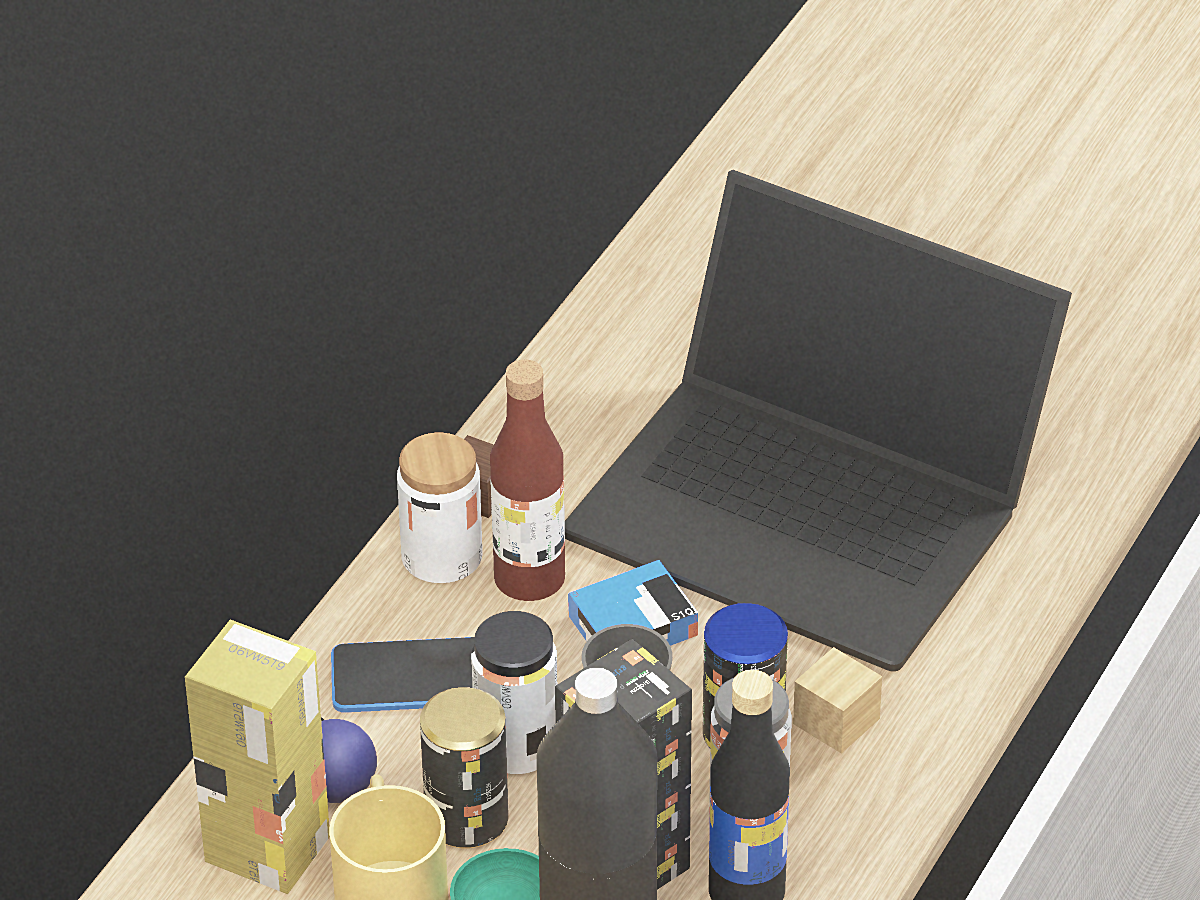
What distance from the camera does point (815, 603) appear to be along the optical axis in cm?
341.2

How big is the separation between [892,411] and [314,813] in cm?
65.4

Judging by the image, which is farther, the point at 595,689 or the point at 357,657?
the point at 357,657

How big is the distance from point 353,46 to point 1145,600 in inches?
52.78

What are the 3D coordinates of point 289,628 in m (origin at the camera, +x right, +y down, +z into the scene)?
(-0.336, 0.193, 4.455)

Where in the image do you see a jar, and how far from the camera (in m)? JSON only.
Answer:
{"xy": [518, 680], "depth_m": 3.213}

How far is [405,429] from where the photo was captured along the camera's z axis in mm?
4684

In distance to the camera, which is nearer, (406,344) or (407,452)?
(407,452)

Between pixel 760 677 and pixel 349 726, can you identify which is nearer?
pixel 760 677

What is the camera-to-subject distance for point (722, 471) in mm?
3527

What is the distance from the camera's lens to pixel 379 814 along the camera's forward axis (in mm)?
3182

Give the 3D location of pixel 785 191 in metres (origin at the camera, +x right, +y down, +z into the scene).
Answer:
(0.159, -0.221, 3.517)

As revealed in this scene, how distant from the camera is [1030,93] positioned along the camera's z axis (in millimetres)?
3923

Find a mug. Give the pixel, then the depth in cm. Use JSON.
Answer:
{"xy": [388, 846], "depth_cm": 320.8}

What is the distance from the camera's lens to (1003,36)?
157.00 inches

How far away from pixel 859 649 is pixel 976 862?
0.889 m

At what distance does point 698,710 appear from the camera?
3.341 metres

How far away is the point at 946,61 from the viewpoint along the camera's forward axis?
12.991ft

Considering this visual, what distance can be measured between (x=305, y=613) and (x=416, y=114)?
0.870 meters
